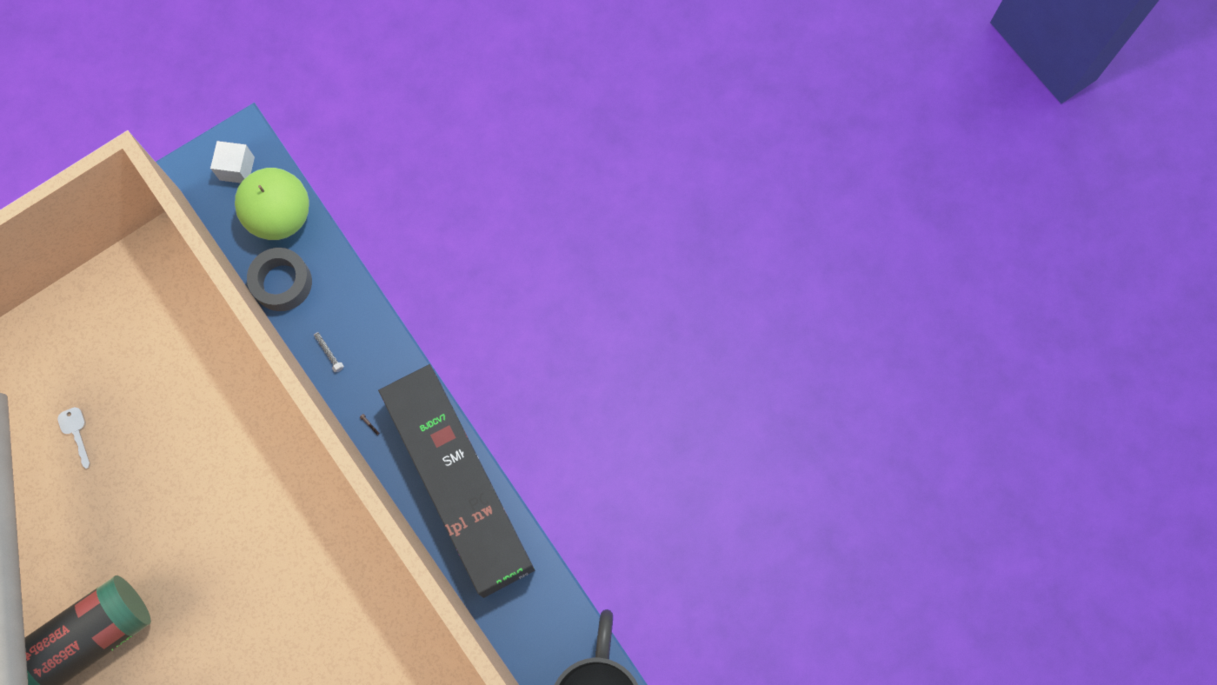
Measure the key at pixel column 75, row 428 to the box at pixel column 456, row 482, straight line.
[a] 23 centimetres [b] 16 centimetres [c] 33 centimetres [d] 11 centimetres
c
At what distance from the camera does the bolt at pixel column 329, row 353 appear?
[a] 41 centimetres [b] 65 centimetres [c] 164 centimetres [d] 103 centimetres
d
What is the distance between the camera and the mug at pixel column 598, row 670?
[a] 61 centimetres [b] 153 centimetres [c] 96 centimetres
c
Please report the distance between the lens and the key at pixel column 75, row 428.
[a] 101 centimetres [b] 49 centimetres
a
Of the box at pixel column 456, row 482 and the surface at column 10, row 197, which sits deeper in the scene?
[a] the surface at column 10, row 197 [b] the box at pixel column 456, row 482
a
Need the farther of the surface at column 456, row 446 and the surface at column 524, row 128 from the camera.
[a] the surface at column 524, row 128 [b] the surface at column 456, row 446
a
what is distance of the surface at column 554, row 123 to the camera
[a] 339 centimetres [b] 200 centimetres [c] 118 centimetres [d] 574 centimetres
b
